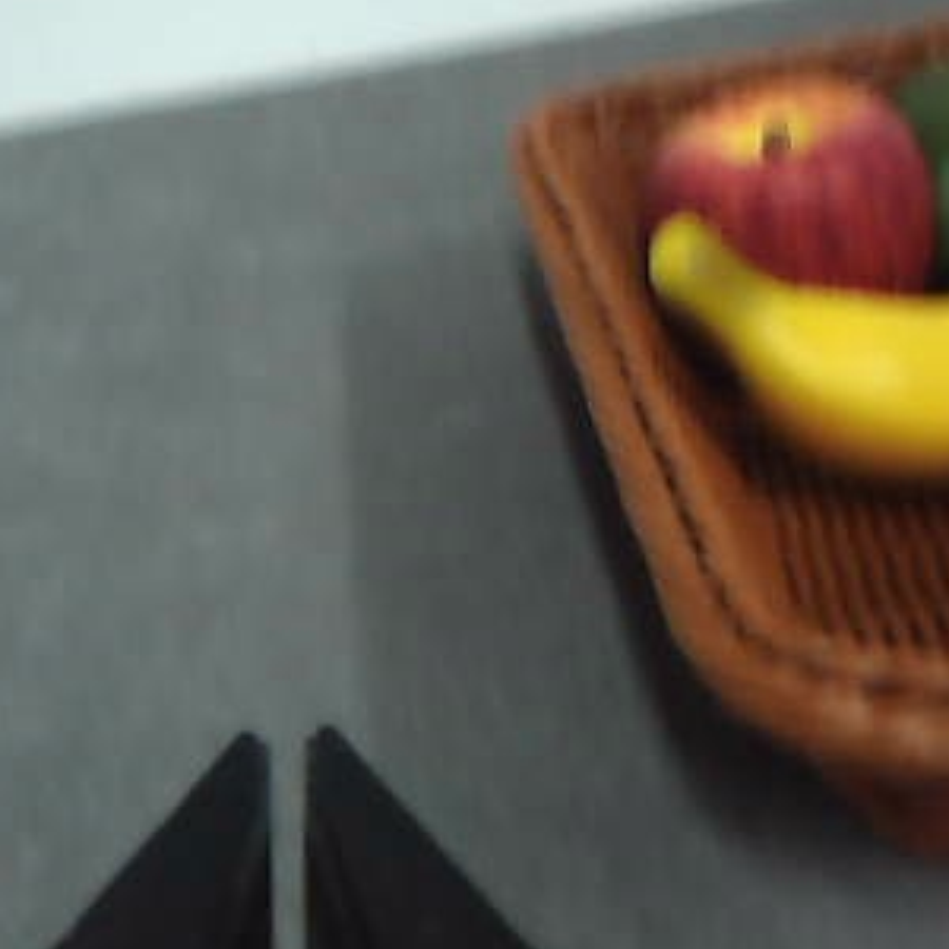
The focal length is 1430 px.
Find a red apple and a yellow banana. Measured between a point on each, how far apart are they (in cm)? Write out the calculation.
Red apple: at (805, 166), depth: about 33.1 cm
Yellow banana: at (909, 387), depth: about 29.2 cm
Offset in the image plane: about 5.3 cm
Depth offset = 33.1 - 29.2 = 3.9 cm
Straight-line distance = sqrt(offset in the image plane^2 + depth offset^2) = sqrt(5.3^2 + 3.9^2) = 6.6 cm
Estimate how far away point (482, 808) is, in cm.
28.2
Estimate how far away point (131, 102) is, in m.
0.732
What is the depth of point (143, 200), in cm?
61.7
